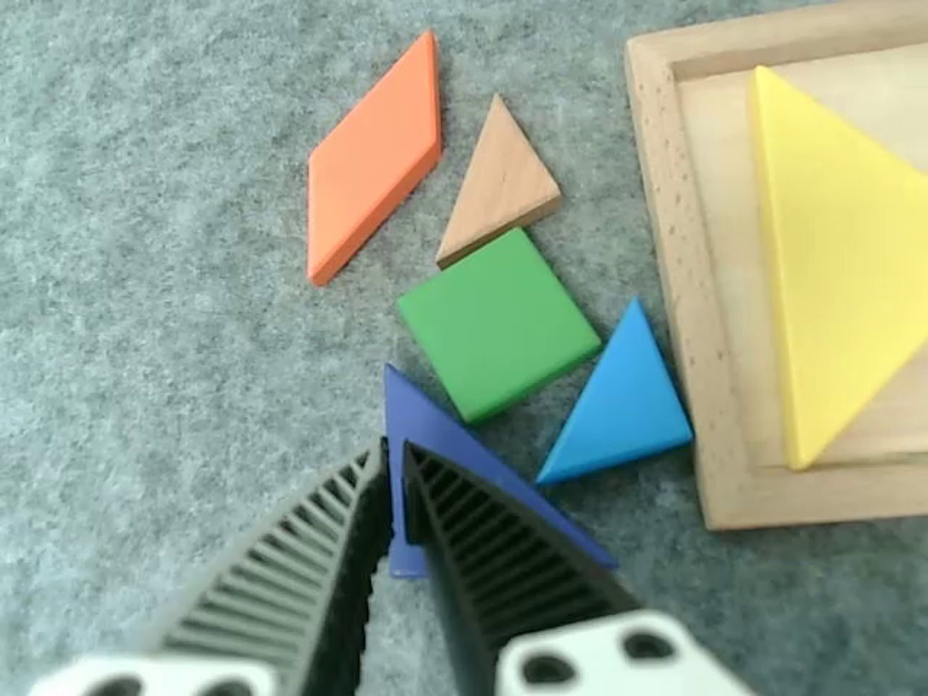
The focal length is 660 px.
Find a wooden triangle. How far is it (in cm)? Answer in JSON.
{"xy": [843, 203], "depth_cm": 13.7}
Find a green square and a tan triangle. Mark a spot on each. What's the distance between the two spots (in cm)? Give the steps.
Green square: at (498, 325), depth ≈ 14.9 cm
Tan triangle: at (508, 192), depth ≈ 16.1 cm
Offset in the image plane ≈ 3.3 cm
Depth offset = 16.1 − 14.9 = 1.2 cm
Distance = √(offset in the image plane² + depth offset²) = √(3.3² + 1.2²) = 3.5 cm
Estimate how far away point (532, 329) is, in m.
0.147
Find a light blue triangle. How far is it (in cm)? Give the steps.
Position in the image: (627, 419)
Edges: (585, 389), (684, 442)
Size in pixels = √((684 − 585)² + (442 − 389)²) = 112 px
Real size ≈ 2.2 cm
Depth = focal length × real size ÷ size in pixels = 660 × 2.2 ÷ 112 = 13.0 cm
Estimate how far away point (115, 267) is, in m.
0.179
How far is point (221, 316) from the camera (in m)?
0.171
